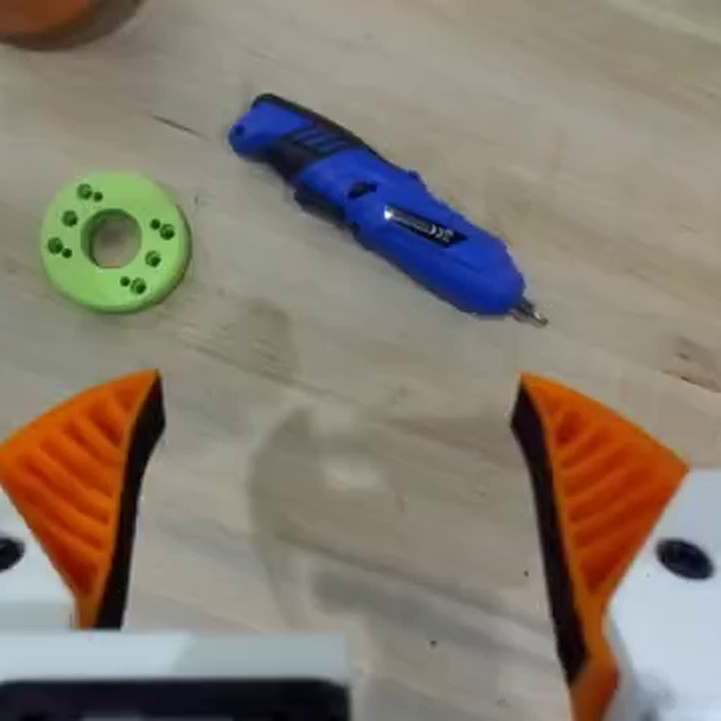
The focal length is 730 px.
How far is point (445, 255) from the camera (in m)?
0.43
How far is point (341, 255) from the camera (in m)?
0.47
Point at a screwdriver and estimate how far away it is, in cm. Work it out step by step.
Position in the image: (377, 205)
Endpoints: (243, 112), (536, 309)
Apparent size = sqrt((536 - 243)**2 + (309 - 112)**2) = 353 px
Real size ~ 22.0 cm
Depth = focal length * real size / apparent size = 730 * 22.0 / 353 = 45.5 cm
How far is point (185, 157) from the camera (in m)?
0.47
